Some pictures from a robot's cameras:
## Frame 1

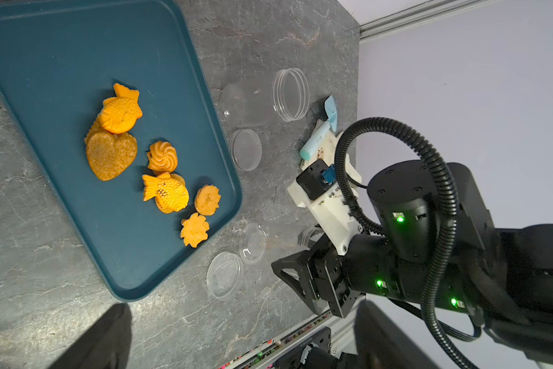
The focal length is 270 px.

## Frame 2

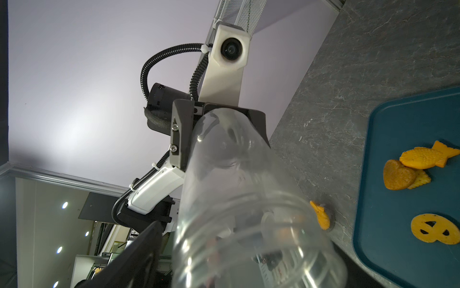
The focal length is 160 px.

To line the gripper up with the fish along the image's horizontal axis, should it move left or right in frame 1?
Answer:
left
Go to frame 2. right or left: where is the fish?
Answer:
right
